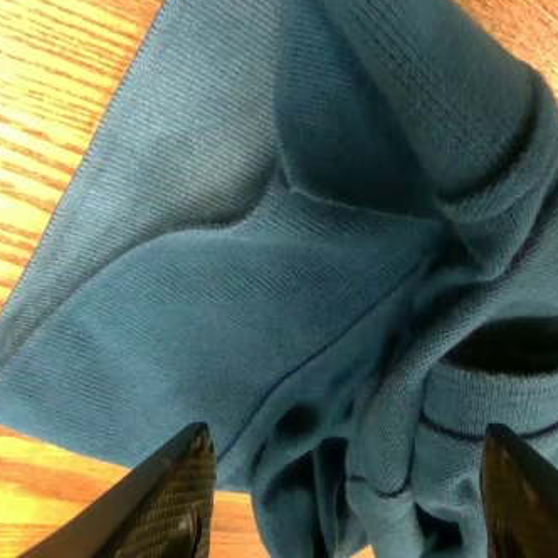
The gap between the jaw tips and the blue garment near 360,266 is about 0.074 meters.
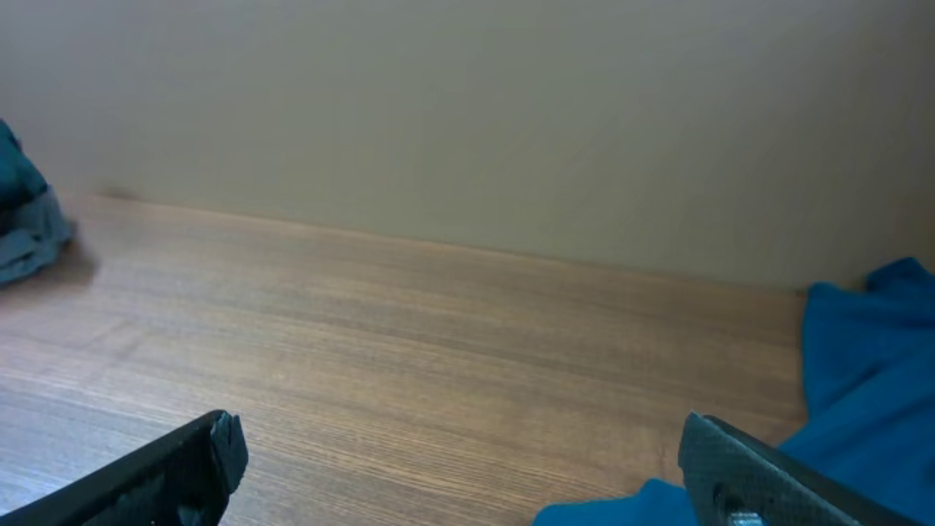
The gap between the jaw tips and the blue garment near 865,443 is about 0.380 meters.
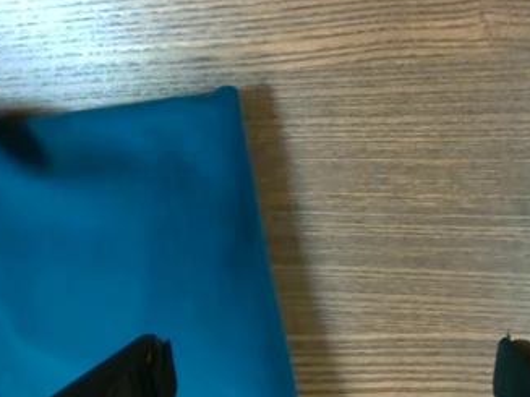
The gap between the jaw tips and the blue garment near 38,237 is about 0.149 meters.
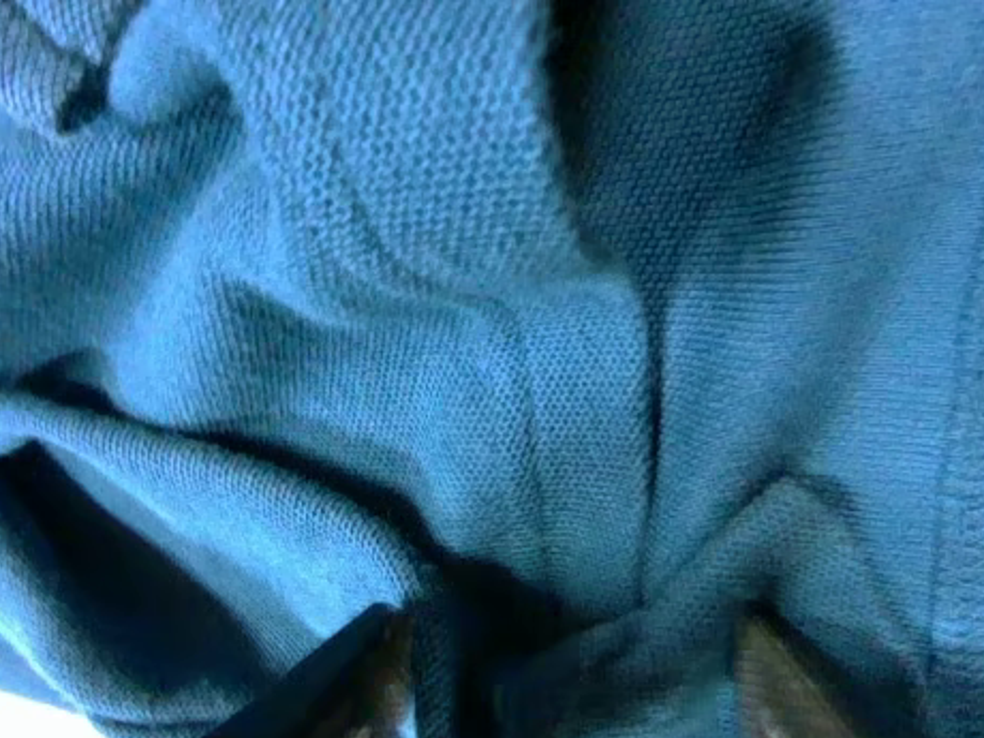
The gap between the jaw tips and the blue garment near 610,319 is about 0.044 meters.
